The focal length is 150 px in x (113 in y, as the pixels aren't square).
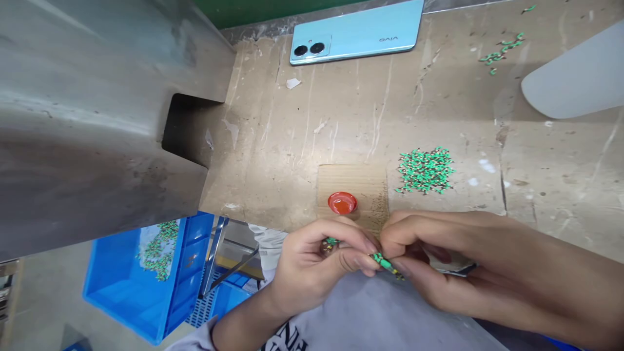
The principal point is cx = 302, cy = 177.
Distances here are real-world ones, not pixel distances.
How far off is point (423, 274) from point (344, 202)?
0.097 metres

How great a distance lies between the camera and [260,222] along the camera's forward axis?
0.252m

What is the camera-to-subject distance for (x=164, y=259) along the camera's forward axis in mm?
681

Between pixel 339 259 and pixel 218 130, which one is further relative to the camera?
pixel 218 130

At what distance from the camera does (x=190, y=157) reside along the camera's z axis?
300mm

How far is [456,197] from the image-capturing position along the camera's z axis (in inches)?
6.92

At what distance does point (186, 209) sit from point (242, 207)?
10.7 centimetres

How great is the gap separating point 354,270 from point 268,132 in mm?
249

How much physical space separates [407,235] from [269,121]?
0.254 metres

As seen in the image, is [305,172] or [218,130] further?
[218,130]

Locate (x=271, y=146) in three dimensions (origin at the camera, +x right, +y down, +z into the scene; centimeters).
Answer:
(-5.0, -6.6, 24.6)

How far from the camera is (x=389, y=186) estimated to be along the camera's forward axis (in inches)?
7.72

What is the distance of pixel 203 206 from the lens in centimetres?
29.0

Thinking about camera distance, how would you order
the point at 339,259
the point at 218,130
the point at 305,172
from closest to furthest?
1. the point at 339,259
2. the point at 305,172
3. the point at 218,130

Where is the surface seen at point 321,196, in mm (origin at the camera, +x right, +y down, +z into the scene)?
(27, 38, 218)

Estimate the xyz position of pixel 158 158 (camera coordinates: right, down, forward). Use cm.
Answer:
(-19.6, -3.3, 20.8)

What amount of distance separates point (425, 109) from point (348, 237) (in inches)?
8.49

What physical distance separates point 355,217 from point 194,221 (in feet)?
1.751

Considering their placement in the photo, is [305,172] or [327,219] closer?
[327,219]

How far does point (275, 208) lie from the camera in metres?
0.244

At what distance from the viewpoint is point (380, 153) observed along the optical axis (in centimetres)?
20.0

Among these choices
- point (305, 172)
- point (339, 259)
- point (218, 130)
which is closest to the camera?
point (339, 259)

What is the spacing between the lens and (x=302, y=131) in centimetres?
23.1
